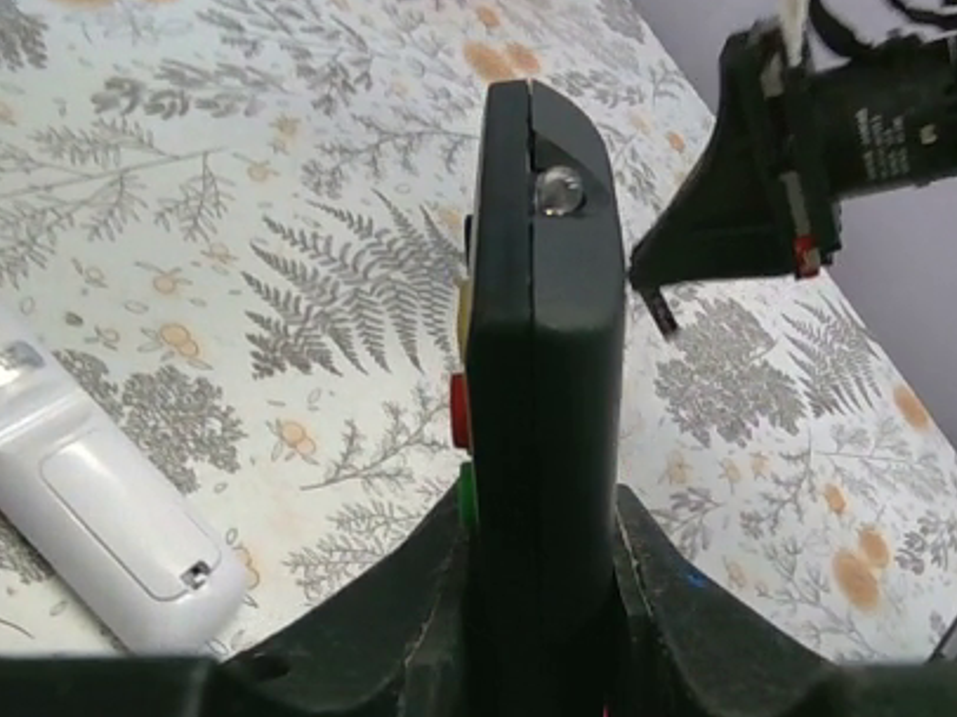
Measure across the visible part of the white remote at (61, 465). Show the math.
Real size ≈ 4.3 cm
Endpoints: (7, 516), (111, 420)
Apparent size = √((111 - 7)² + (516 - 420)²) = 142 px
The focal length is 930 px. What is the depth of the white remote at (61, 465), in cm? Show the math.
Depth = focal length × real size / apparent size = 930 × 4.3 / 142 = 28.2 cm
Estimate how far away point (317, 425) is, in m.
0.38
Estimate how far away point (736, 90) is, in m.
0.38
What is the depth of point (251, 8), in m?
0.49
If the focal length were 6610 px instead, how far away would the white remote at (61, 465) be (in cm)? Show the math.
Depth = focal length × real size / apparent size = 6610 × 4.3 / 142 = 200.2 cm
